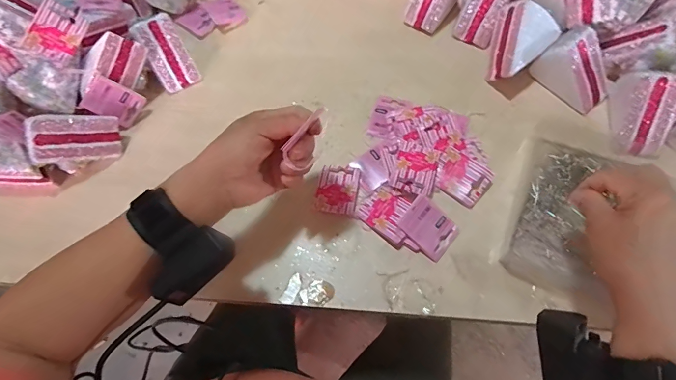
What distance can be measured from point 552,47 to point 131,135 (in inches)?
20.41

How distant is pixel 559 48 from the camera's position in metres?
0.461

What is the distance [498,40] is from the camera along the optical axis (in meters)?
0.485

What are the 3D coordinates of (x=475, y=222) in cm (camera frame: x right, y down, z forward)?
(15.3, 3.6, 43.5)

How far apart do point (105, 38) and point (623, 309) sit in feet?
1.814

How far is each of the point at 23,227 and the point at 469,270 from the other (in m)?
0.500

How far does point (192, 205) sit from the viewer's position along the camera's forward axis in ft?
1.062

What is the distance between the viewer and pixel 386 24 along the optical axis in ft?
1.807

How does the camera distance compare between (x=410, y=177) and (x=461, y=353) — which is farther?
(x=461, y=353)

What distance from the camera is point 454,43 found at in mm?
532

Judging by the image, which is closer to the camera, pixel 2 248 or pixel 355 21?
pixel 2 248

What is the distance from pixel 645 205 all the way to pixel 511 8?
29.2 cm

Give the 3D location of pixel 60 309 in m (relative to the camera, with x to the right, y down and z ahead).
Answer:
(-0.203, 0.087, 0.286)

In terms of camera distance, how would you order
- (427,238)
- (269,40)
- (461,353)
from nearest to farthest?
1. (427,238)
2. (269,40)
3. (461,353)

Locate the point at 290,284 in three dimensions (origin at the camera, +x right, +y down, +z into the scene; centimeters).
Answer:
(-4.9, 9.8, 40.6)

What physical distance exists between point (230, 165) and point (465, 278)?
263mm

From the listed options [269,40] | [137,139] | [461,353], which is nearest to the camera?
[137,139]

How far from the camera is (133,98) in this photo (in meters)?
0.469

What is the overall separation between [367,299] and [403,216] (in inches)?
3.69

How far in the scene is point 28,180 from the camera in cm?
42.4

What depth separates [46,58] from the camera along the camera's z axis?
1.392ft

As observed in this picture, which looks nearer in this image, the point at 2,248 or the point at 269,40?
the point at 2,248

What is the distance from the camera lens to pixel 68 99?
0.443 m
